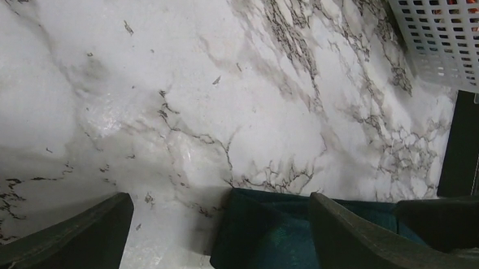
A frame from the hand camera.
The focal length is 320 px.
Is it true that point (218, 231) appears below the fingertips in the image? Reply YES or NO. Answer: YES.
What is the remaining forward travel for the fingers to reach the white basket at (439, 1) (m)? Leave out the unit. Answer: 0.186
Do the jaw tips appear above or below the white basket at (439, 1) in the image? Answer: Below.
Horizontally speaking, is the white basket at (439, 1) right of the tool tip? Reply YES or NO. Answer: YES.
